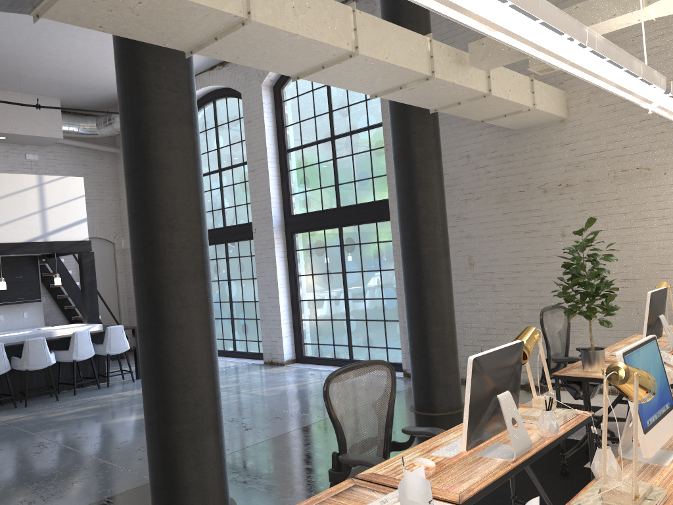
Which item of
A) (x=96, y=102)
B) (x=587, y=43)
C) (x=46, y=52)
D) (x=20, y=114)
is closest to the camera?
(x=587, y=43)

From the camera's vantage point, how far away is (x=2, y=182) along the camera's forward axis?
9.20 metres

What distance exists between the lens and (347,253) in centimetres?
911

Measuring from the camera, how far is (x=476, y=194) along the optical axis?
7155 millimetres

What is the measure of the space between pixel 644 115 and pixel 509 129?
1.44 metres

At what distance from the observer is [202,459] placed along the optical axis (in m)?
3.86

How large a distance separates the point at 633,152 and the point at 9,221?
8.85 meters

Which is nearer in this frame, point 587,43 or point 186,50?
point 587,43

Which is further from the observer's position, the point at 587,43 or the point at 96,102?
the point at 96,102

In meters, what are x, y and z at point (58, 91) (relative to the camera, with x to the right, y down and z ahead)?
(-5.41, -3.31, 11.33)

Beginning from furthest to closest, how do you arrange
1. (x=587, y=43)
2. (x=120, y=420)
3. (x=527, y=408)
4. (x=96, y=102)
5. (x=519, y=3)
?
1. (x=96, y=102)
2. (x=120, y=420)
3. (x=527, y=408)
4. (x=587, y=43)
5. (x=519, y=3)

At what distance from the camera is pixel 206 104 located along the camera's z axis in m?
11.3

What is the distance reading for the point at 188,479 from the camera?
150 inches

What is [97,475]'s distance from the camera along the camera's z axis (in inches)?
197

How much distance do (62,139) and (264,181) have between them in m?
5.35

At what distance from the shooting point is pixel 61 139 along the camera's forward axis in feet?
38.8

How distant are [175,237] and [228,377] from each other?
5.72m

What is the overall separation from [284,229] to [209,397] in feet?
20.3

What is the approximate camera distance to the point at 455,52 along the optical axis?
15.4 ft

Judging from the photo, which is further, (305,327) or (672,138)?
(305,327)

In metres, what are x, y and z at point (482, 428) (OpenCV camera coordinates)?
(0.64, 0.73, 2.55)

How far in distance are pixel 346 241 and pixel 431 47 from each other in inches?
193

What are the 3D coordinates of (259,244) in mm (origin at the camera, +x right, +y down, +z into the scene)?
(-1334, -286, 10064)
